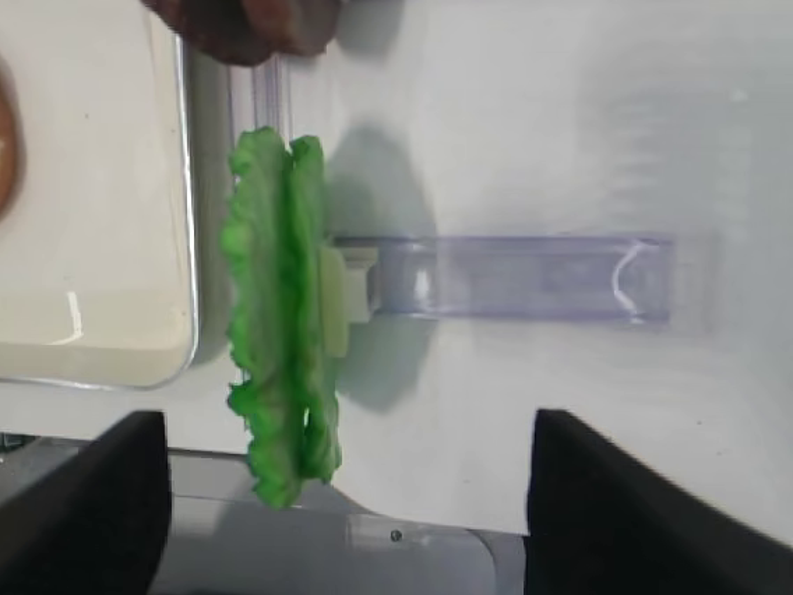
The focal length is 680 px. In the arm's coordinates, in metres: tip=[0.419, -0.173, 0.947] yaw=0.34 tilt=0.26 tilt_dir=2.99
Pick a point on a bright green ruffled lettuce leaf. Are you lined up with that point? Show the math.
Bright green ruffled lettuce leaf: pixel (272, 231)
Where the gripper would land: (439, 276)
Error right in the picture ≈ -0.037 m
Error up in the picture ≈ 0.030 m
Picture right, in the arm's axes = (cos(yaw), sin(yaw)) = (cos(0.34), sin(0.34)) = (0.943, 0.333)
Picture up, in the arm's axes = (-sin(yaw), cos(yaw)) = (-0.333, 0.943)
Move = error right × picture right + error up × picture up = -0.037 × (0.943, 0.333) + 0.030 × (-0.333, 0.943) = (-0.045, 0.016) m
Target = tip + move = (0.419, -0.173) + (-0.045, 0.016) = (0.374, -0.157) m
Distance to move = √((-0.045)² + 0.016²) = 0.048 m
Lined up (within 0.02 m)? 0.048 ≥ 0.02, so no
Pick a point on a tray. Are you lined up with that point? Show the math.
Tray: pixel (74, 292)
Where the gripper would land: (439, 276)
Error right in the picture ≈ -0.166 m
Error up in the picture ≈ -0.017 m
Picture right, in the arm's axes = (cos(yaw), sin(yaw)) = (cos(0.34), sin(0.34)) = (0.943, 0.333)
Picture up, in the arm's axes = (-sin(yaw), cos(yaw)) = (-0.333, 0.943)
Move = error right × picture right + error up × picture up = -0.166 × (0.943, 0.333) + (-0.017) × (-0.333, 0.943) = (-0.151, -0.071) m
Target = tip + move = (0.419, -0.173) + (-0.151, -0.071) = (0.268, -0.244) m
Distance to move = √((-0.151)² + (-0.071)²) = 0.167 m
Lined up (within 0.02 m)? 0.167 ≥ 0.02, so no
